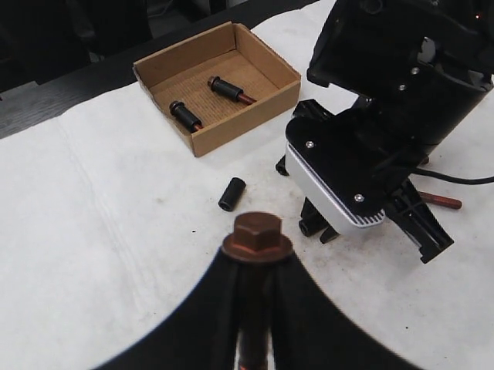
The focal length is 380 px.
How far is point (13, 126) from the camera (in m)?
0.484
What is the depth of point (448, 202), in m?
0.388
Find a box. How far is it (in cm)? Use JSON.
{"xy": [232, 123], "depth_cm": 43.3}
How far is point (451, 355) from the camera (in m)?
0.314
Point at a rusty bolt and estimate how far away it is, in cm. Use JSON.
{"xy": [257, 236], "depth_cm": 10.5}
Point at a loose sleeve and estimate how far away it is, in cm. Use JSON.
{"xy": [232, 193], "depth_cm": 39.6}
